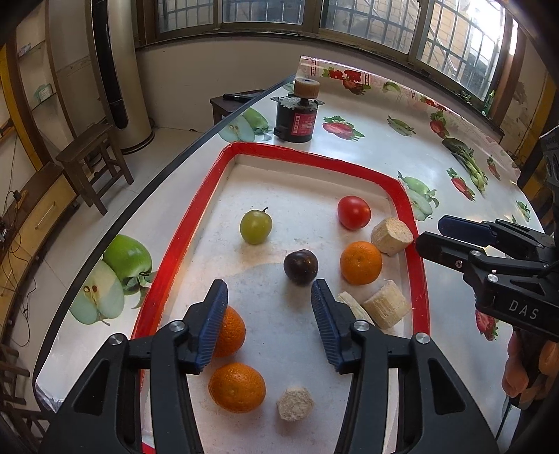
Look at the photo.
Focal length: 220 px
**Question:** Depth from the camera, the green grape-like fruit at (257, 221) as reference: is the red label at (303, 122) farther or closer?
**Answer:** Farther.

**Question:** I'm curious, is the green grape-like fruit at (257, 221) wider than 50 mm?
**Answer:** No.

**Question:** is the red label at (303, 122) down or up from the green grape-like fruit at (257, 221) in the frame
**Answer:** Up.

